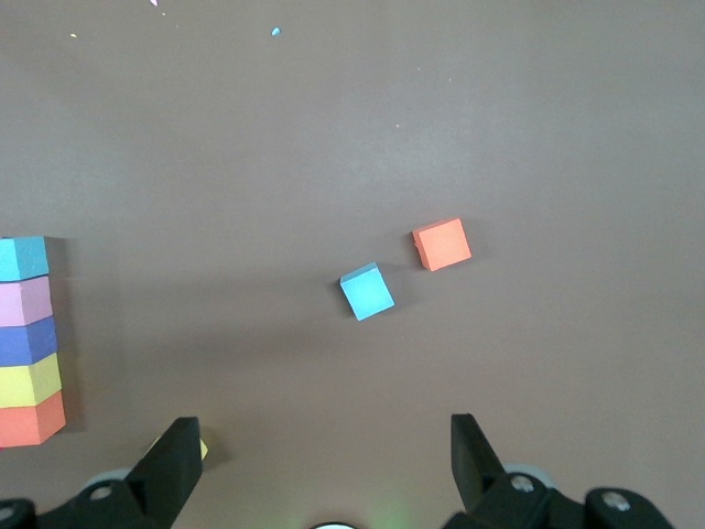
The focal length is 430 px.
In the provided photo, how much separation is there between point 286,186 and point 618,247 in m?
0.530

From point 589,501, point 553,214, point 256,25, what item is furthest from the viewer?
point 553,214

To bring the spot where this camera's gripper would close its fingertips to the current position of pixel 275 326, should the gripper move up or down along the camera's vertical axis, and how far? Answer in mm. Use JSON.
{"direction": "down", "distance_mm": 36}

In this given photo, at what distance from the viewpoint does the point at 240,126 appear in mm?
633

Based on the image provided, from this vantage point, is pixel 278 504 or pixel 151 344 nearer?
pixel 151 344

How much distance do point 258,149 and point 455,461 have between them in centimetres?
57.7

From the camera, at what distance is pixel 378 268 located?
667 millimetres

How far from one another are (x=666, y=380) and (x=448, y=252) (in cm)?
45.2

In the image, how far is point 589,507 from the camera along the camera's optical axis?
0.098 metres

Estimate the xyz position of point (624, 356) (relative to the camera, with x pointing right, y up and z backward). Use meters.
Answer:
(0.444, -0.149, -0.697)

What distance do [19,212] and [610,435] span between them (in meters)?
1.016

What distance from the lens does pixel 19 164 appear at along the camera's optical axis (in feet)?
2.075

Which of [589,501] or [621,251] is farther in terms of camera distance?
[621,251]

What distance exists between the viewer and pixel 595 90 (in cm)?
63.9

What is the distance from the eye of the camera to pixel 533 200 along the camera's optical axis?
66.0cm

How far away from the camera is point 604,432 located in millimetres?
714

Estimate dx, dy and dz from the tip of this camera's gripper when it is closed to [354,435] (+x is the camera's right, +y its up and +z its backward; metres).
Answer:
(0.009, -0.221, -0.541)

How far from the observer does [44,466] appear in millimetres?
700

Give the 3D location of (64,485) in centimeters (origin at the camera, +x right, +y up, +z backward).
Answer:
(-48.5, -36.6, -70.4)

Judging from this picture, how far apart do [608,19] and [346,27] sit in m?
0.389

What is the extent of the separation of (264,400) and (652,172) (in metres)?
0.712

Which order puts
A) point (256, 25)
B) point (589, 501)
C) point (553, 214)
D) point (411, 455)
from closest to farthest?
point (589, 501) < point (256, 25) < point (553, 214) < point (411, 455)

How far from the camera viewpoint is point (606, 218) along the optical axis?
0.666 m

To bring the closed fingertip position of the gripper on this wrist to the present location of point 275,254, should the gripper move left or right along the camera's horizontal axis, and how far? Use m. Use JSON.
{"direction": "left", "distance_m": 0.112}

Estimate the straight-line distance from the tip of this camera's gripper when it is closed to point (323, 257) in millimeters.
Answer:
507

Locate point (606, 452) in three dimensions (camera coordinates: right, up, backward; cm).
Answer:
(42.8, -31.7, -71.9)

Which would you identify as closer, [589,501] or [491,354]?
[589,501]
